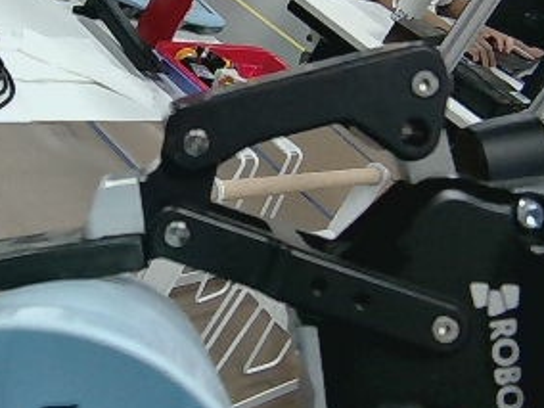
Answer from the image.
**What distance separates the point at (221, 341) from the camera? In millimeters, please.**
745 mm

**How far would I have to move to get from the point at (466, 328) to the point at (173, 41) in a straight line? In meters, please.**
1.32 m

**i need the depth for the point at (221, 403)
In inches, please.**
6 in

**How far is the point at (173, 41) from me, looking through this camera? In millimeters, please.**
1459 mm

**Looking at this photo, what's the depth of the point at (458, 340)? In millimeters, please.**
187 mm

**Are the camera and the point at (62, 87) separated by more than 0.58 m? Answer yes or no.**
Yes

